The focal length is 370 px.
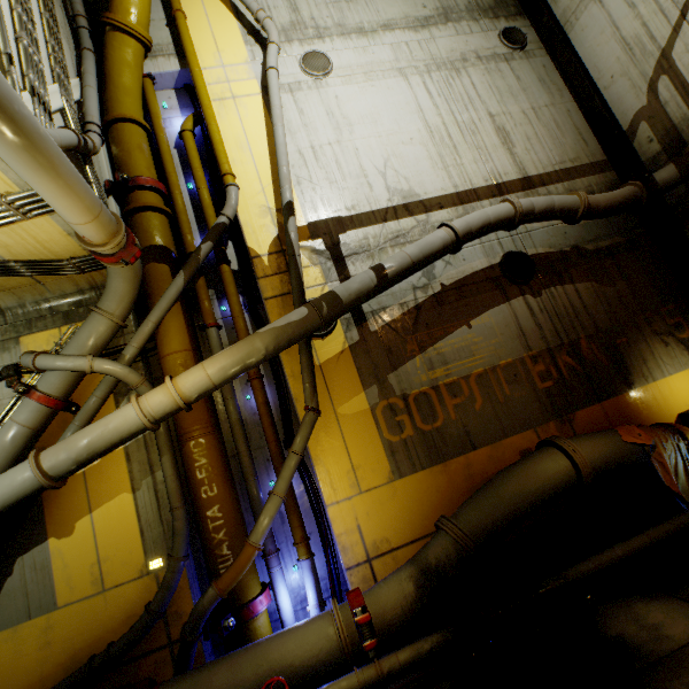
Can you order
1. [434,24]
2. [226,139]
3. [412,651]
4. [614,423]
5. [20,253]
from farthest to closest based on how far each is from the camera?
[434,24] → [226,139] → [614,423] → [20,253] → [412,651]

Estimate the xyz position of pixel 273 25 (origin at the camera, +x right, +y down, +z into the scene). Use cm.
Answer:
(-161, -729, 842)

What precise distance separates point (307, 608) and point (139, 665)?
258 centimetres

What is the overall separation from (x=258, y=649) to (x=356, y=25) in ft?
43.6

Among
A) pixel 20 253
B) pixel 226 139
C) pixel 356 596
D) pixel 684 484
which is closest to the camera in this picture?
pixel 356 596

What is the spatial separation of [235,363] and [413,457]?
3.68 m

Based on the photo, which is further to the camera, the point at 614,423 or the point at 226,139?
the point at 226,139

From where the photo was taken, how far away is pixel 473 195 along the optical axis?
8639 millimetres

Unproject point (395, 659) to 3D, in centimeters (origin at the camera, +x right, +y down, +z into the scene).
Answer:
(64, 391, 455)

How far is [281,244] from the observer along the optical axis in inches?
301

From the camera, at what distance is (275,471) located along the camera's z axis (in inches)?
259

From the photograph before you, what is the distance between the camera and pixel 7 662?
5298mm

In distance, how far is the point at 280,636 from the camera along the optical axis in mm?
4999

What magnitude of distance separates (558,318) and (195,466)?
25.8 feet

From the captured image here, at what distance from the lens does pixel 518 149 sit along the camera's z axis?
920 cm

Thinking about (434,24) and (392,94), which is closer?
(392,94)

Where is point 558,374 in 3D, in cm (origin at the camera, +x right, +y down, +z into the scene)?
(448, 64, 772)

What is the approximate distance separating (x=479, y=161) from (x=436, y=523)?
8108mm

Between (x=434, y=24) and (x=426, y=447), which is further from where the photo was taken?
(x=434, y=24)

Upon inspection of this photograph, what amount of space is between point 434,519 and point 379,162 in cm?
766

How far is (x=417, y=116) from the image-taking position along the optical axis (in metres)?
9.05

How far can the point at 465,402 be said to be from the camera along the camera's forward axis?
728cm

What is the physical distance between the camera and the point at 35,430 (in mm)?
5592
